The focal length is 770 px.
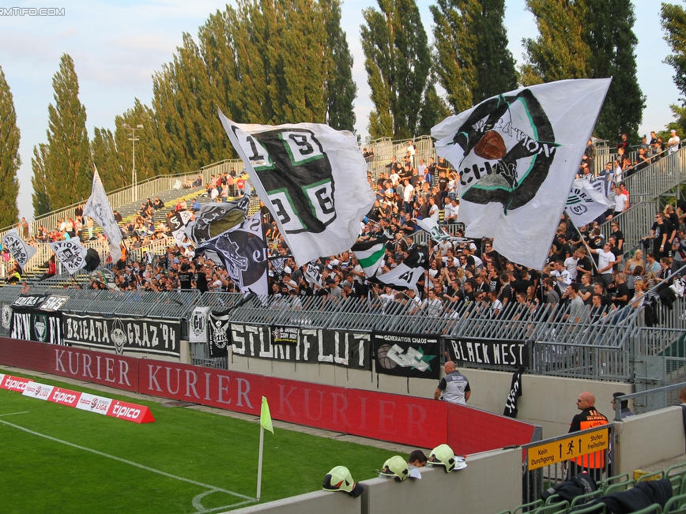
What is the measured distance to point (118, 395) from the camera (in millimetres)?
21128

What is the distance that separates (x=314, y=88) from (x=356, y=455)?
137ft

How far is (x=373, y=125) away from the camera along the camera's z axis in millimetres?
48567

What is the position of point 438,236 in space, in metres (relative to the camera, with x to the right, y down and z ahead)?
(2.45, -0.53, 19.77)

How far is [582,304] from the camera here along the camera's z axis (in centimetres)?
1477

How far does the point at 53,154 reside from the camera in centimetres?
6208

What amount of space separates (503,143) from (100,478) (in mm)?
8780

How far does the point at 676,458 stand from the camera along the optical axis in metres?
10.7

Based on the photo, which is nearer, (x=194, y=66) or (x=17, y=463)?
(x=17, y=463)

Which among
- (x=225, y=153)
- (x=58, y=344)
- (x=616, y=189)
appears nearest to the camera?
(x=616, y=189)

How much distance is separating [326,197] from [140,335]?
1146 cm

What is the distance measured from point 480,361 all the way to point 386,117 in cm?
3435

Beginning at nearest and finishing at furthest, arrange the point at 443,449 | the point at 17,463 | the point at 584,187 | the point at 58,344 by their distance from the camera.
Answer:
the point at 443,449 < the point at 17,463 < the point at 584,187 < the point at 58,344

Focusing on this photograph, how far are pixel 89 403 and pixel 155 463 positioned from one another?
5.74 metres

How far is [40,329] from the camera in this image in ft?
95.6

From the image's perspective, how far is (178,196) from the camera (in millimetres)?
52602

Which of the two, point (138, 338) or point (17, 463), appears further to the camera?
point (138, 338)

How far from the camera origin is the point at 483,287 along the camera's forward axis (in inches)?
681

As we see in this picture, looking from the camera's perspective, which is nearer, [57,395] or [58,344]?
[57,395]

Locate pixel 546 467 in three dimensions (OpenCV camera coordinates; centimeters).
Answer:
(249, 258, 941)

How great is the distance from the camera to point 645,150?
24629 millimetres

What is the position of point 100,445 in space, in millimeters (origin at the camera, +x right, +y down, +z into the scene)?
(-4842, 3776, 15342)

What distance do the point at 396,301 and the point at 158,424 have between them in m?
6.11
